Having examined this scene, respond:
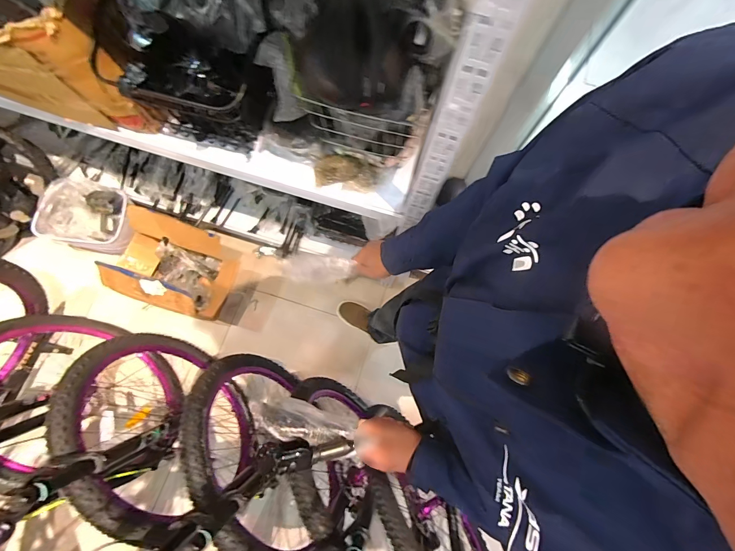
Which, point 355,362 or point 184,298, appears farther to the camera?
point 355,362

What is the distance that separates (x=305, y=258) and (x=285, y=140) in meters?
0.294

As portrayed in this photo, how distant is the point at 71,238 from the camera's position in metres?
1.203

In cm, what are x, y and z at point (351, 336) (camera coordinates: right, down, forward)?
(-7.0, 26.2, 142.3)

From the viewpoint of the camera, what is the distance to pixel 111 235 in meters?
1.265

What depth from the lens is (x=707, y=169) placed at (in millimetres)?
175

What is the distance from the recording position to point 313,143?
0.776 m

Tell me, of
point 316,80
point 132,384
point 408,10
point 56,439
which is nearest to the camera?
point 316,80

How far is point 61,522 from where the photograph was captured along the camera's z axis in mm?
1202

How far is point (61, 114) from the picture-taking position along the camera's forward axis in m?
0.788

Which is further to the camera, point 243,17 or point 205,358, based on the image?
point 205,358

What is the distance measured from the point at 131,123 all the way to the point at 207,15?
359mm

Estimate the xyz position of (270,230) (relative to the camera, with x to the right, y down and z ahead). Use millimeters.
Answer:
(-382, -178, 1312)

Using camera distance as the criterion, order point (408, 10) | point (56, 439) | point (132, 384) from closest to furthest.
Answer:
point (408, 10) < point (56, 439) < point (132, 384)

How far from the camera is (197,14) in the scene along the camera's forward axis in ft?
1.996

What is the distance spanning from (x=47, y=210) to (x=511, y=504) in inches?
63.35

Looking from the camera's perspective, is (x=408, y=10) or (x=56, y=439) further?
(x=56, y=439)

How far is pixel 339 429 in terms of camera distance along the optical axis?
54.9cm

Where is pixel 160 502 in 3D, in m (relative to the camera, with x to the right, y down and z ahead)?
(-0.740, 0.811, 1.191)

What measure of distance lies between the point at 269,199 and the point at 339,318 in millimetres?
562

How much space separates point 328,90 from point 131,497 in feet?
4.864

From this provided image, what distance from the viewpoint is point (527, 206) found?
0.277 meters

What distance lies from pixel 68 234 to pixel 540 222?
1543 mm
